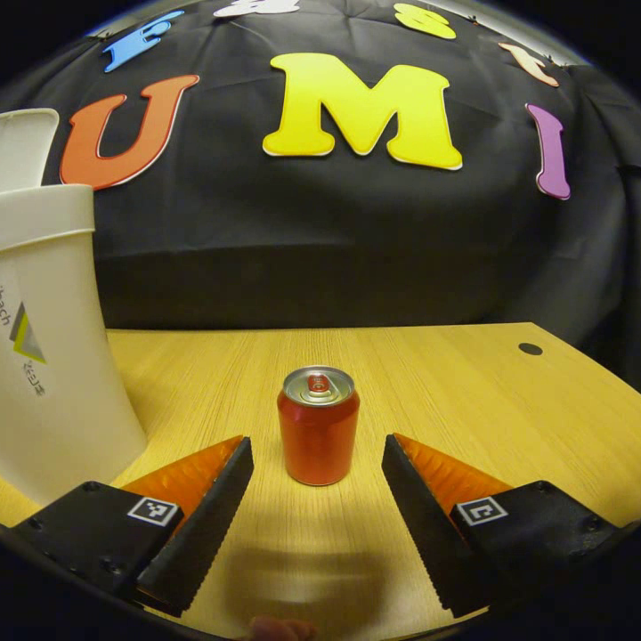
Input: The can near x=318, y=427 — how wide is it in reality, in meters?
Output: About 0.053 meters
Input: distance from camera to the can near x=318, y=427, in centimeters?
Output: About 17.5 centimeters
